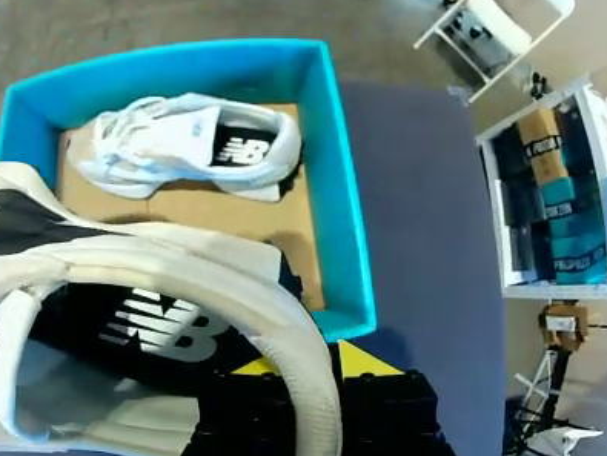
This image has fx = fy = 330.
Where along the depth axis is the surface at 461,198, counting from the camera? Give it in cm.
approx. 48.1 centimetres
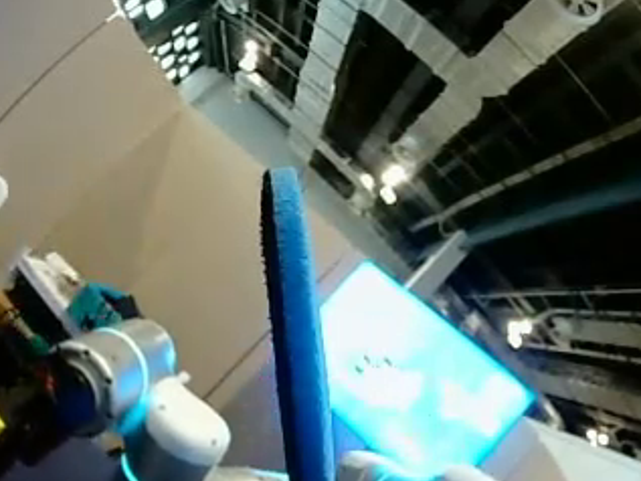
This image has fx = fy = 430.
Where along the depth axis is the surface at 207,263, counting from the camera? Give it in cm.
approx. 234.2 centimetres
